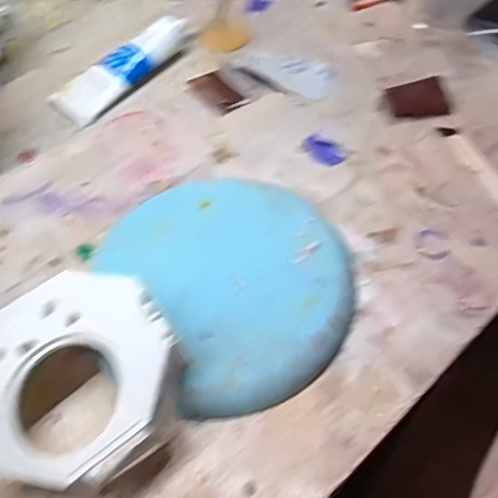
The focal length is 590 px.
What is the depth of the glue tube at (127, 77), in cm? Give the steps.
Endpoints: (64, 115), (186, 20)
Actual size: about 14.6 cm
Apparent size = sqrt((186 - 64)^2 + (115 - 20)^2) = 155 px
Distance = focal length * actual size / apparent size = 590 * 14.6 / 155 = 55.6 cm
